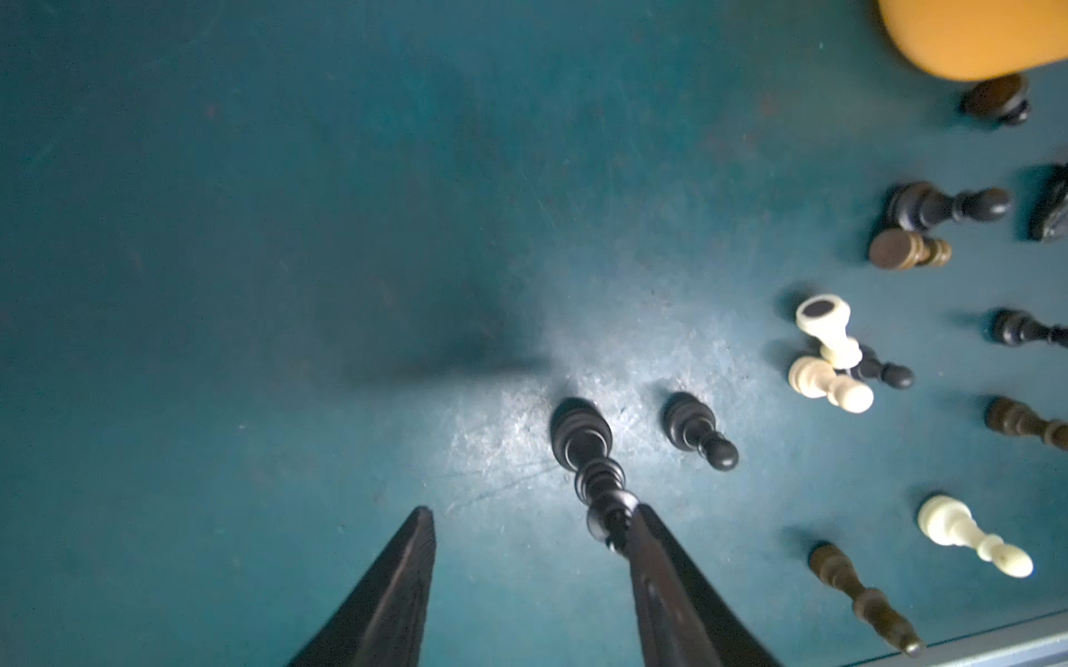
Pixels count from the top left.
length the dark pawn at (691, 432) please
about 33 millimetres

Is the dark pawn at (691, 432)'s width under 40 millimetres? Write 1 for yes and 0 for no.
1

What's the spatial distance between the dark pawn at (691, 432) and the black pawn at (921, 207)?
about 120 millimetres

